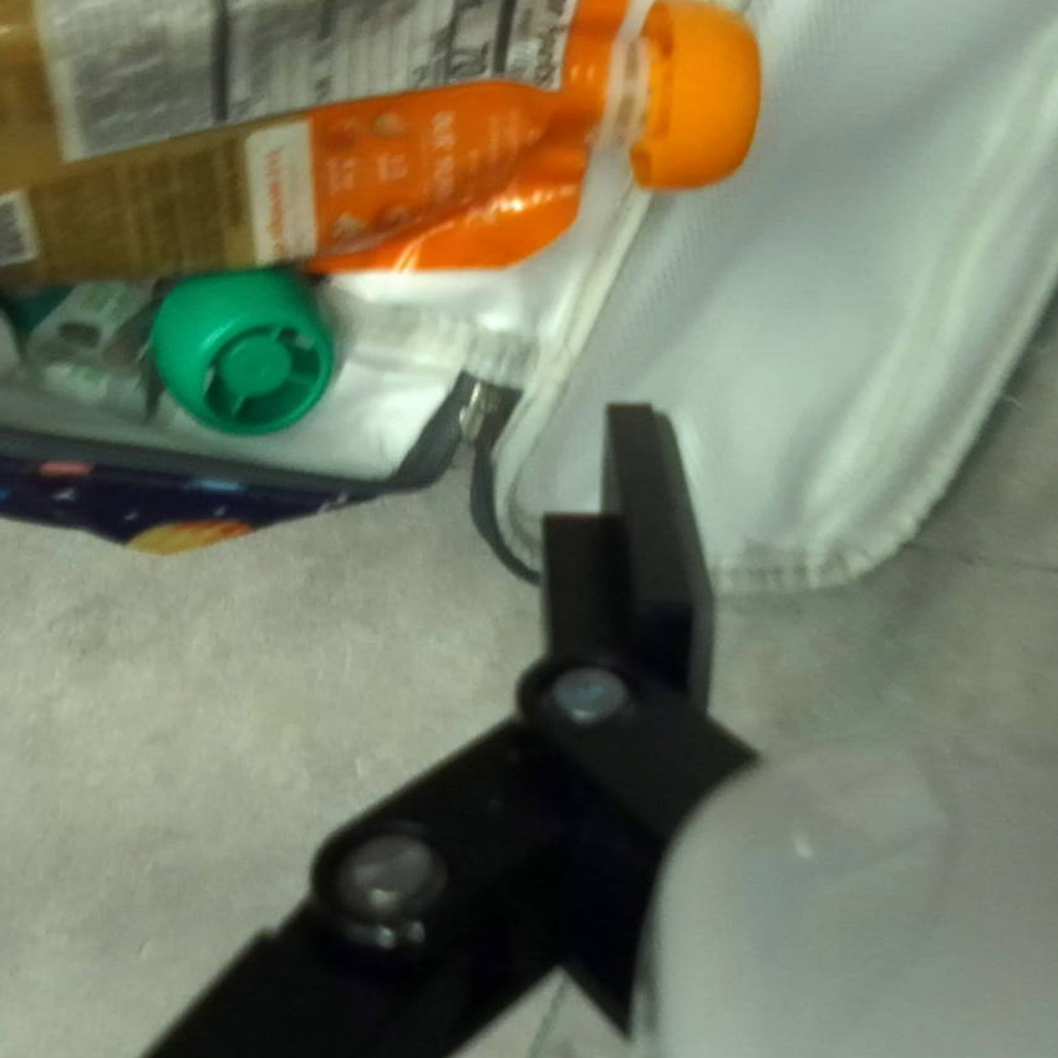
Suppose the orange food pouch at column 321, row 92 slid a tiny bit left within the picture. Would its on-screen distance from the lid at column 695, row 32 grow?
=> Yes
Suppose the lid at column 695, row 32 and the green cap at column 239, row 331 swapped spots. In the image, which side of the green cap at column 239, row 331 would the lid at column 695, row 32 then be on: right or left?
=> Left
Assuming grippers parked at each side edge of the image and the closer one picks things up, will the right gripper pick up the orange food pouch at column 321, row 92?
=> No
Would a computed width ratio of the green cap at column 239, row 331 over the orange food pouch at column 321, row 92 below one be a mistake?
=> No
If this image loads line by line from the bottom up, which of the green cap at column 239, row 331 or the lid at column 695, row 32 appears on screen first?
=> The green cap
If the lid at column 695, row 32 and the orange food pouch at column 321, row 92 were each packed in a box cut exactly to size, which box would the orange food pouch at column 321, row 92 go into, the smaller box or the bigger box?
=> The bigger box
